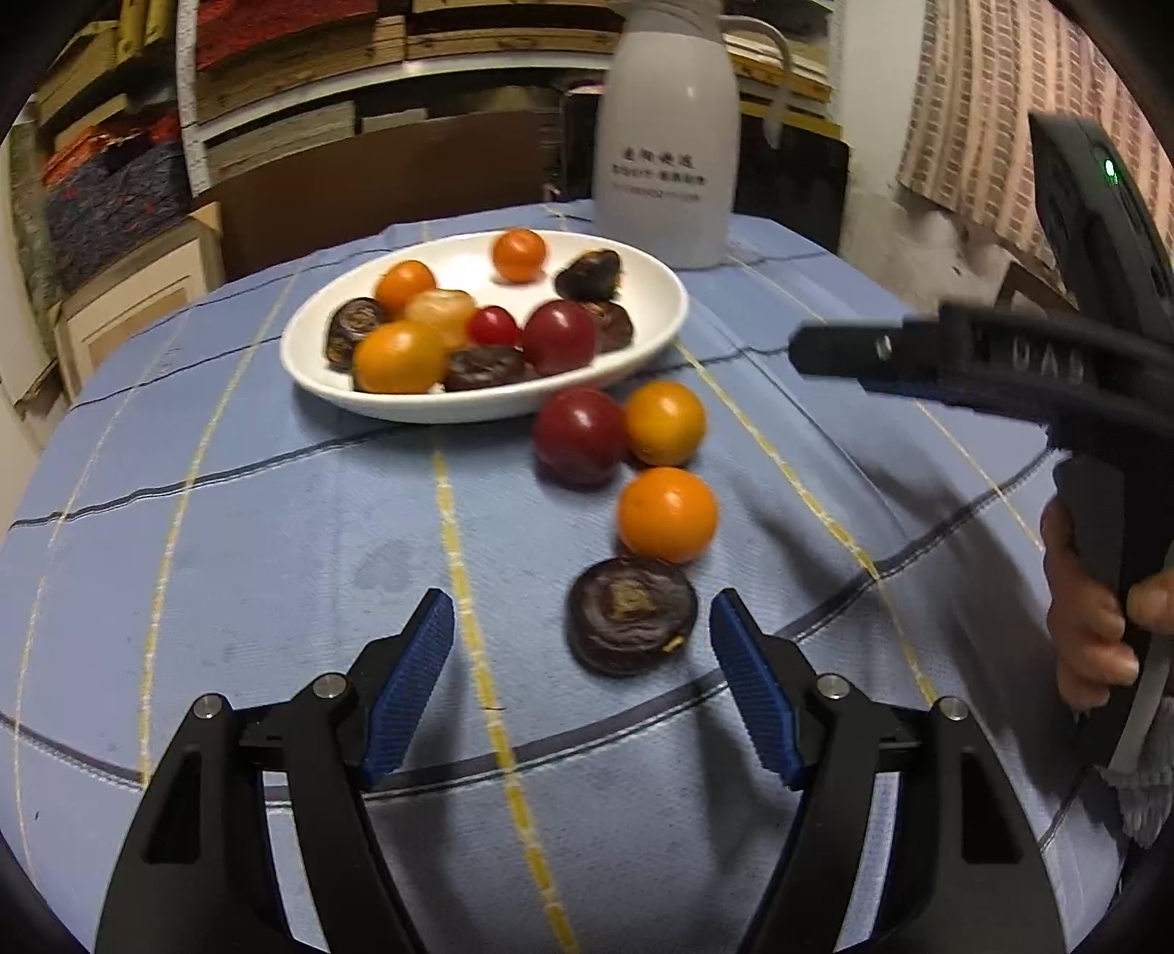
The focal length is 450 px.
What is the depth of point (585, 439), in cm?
17.1
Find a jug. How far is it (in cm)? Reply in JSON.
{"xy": [670, 117], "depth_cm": 28.1}
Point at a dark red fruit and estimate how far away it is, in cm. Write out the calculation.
Location: (580, 439)
Edges: (541, 409), (620, 459)
Size in the image = sqrt((620 - 541)^2 + (459 - 409)^2) = 93 px
Real size ≈ 3.7 cm
Depth = focal length * real size / size in the image = 450 * 3.7 / 93 = 17.9 cm
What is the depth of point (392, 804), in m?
0.104
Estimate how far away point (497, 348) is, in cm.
21.0
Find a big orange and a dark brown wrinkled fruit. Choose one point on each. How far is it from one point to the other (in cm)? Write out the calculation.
Big orange: pixel (666, 514), depth ≈ 14.9 cm
Dark brown wrinkled fruit: pixel (633, 607), depth ≈ 13.4 cm
Offset across the image ≈ 3.0 cm
Depth offset = 14.9 - 13.4 = 1.5 cm
Straight-line distance = sqrt(offset across the image^2 + depth offset^2) = sqrt(3.0^2 + 1.5^2) = 3.4 cm
